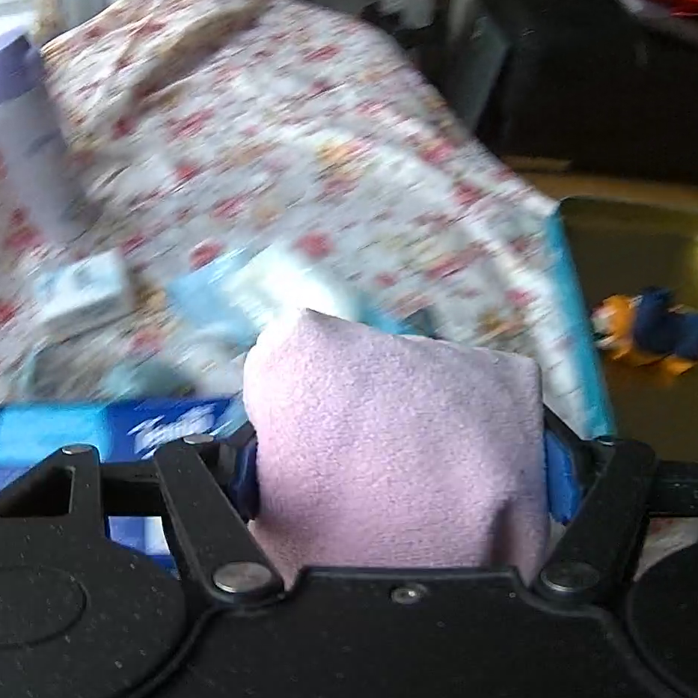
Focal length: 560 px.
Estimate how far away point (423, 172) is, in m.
0.48
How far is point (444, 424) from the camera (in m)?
0.11
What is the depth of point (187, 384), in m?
0.33
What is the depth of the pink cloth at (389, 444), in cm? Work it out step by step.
True size: about 6.0 cm
Opposite edges: (258, 446), (541, 443)
Size in the image = sqrt((541 - 258)^2 + (446 - 443)^2) = 283 px
Distance from the camera = focal length * true size / size in the image = 560 * 6.0 / 283 = 11.9 cm
